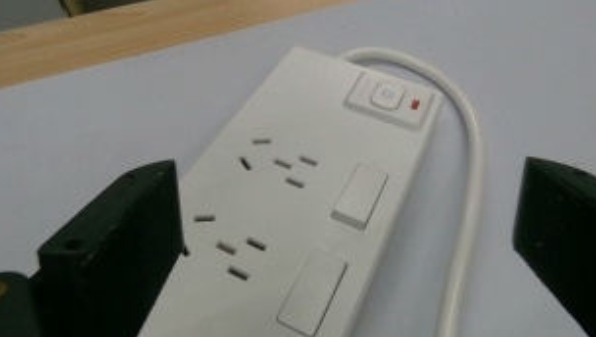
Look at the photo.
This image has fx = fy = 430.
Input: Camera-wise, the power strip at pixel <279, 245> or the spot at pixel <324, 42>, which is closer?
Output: the power strip at pixel <279, 245>
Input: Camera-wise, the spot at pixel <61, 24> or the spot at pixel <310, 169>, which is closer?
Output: the spot at pixel <310, 169>
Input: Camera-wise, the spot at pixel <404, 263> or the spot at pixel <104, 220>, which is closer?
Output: the spot at pixel <104, 220>
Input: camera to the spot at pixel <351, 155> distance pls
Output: 0.185 m
